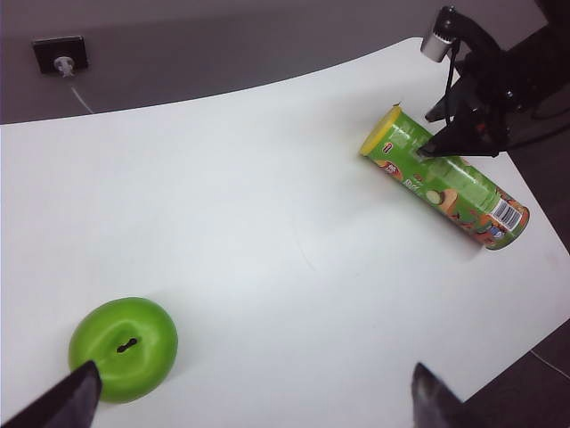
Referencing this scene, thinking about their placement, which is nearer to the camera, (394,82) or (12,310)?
(12,310)

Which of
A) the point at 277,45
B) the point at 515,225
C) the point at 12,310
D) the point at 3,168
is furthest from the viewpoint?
the point at 277,45

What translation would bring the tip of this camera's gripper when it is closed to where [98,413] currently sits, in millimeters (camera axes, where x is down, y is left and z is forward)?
(128, 153, 244)

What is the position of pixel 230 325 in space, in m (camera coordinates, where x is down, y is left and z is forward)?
(0.108, 0.061, 0.399)

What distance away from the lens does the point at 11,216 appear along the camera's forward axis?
1.219 feet

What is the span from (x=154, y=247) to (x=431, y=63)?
496mm

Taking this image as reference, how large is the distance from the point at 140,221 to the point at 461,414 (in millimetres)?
378

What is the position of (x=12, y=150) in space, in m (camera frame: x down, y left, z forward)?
(-0.063, 0.270, 0.392)

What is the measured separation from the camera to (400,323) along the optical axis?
0.457 m

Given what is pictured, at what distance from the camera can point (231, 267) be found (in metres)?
0.419

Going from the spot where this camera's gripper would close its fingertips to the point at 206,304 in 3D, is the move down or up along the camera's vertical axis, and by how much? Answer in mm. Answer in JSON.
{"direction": "down", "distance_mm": 50}

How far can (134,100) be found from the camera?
0.964m

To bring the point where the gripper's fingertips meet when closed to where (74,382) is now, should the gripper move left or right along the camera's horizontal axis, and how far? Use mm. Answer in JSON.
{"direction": "left", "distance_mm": 37}

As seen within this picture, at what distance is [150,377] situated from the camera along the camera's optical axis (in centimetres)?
30.8

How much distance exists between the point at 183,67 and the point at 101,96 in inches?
7.57

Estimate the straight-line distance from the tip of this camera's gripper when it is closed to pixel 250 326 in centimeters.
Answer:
31.9

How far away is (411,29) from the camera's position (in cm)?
124.5

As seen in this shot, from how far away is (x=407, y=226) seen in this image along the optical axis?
508mm

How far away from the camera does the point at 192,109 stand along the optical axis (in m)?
0.470

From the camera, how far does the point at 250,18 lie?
2.937 feet

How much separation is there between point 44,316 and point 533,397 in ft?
4.742

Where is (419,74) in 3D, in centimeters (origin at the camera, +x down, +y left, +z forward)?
(-21.2, -19.2, 61.2)

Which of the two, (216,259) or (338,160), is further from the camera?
(338,160)

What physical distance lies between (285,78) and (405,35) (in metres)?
0.417

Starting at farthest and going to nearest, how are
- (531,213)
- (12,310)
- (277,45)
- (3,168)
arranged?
(277,45), (531,213), (3,168), (12,310)

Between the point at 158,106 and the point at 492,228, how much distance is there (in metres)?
0.412
